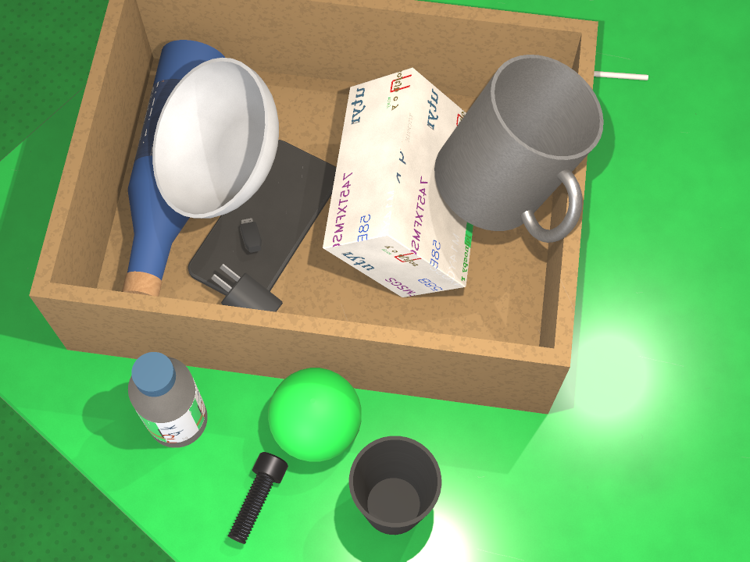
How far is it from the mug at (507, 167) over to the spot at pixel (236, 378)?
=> 28.9 centimetres
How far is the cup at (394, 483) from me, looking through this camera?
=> 95.3 centimetres
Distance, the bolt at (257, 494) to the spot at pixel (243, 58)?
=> 39.8 centimetres
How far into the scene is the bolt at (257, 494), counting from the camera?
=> 93.4 centimetres
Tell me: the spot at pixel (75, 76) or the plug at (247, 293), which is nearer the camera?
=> the plug at (247, 293)
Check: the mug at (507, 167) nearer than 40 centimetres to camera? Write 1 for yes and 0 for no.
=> 0
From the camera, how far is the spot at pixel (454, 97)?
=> 109.1 centimetres
